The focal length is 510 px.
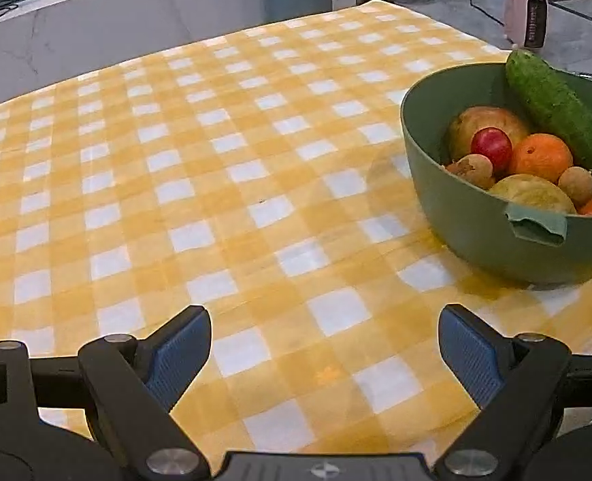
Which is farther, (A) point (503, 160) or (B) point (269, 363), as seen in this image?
(A) point (503, 160)

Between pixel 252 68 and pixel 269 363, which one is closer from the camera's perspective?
pixel 269 363

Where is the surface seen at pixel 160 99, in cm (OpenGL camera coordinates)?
(-15.3, 15.6, -54.3)

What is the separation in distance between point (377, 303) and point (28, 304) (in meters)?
0.24

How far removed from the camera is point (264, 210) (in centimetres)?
38.1

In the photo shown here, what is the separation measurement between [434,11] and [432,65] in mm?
1664

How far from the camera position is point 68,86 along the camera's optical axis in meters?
0.61

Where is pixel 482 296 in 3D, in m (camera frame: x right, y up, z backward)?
(0.116, -0.036, -0.301)

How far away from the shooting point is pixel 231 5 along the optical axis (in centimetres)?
175.9

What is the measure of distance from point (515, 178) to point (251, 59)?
16.44 inches

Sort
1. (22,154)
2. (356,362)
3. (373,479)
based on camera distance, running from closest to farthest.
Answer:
(373,479)
(356,362)
(22,154)

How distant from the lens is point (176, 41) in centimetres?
175.7

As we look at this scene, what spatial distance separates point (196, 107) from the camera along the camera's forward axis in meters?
0.52

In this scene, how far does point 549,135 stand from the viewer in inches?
12.28

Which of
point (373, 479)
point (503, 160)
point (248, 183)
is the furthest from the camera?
point (248, 183)

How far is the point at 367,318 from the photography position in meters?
0.30

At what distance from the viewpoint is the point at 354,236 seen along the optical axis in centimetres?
35.2

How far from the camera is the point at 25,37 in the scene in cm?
148.8

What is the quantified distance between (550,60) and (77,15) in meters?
1.68

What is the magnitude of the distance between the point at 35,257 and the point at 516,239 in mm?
337

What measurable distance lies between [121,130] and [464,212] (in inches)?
14.46

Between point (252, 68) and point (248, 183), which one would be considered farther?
point (252, 68)

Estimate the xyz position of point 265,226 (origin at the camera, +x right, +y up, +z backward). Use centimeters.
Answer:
(-2.2, 1.0, -36.7)
